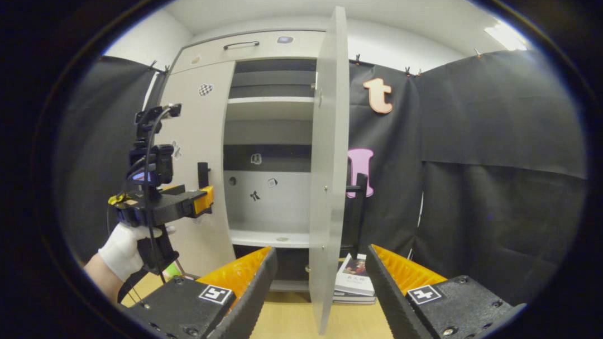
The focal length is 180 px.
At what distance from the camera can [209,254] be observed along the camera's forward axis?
459mm

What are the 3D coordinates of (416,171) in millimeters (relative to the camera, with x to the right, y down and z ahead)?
(735, 6, 978)

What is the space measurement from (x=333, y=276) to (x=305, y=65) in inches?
24.44

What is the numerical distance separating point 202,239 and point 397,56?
64.61 inches

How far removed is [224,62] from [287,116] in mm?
332

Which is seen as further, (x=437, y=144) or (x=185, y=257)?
(x=437, y=144)

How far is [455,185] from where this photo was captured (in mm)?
708

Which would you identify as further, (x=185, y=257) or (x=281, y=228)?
(x=281, y=228)

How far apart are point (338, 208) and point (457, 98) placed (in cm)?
104.8

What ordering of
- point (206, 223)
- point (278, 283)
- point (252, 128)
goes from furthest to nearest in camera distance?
point (252, 128) → point (278, 283) → point (206, 223)

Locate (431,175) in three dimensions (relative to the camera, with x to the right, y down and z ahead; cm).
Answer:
(79.8, 3.0, 89.7)

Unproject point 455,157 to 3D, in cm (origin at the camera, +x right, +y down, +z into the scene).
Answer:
(82.0, -9.0, 69.7)

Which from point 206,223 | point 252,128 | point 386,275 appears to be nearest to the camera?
point 386,275

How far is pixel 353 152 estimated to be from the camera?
97.1cm

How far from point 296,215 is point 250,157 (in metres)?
0.36

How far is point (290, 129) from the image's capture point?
2.451 feet

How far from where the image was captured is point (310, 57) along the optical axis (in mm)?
416

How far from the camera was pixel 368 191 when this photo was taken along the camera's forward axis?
996 millimetres

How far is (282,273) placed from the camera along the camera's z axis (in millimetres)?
627

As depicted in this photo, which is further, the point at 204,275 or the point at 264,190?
the point at 264,190

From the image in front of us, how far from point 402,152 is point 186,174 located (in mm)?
1099

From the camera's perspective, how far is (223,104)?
41.5 cm

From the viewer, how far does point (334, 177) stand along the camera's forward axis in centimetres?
18.9
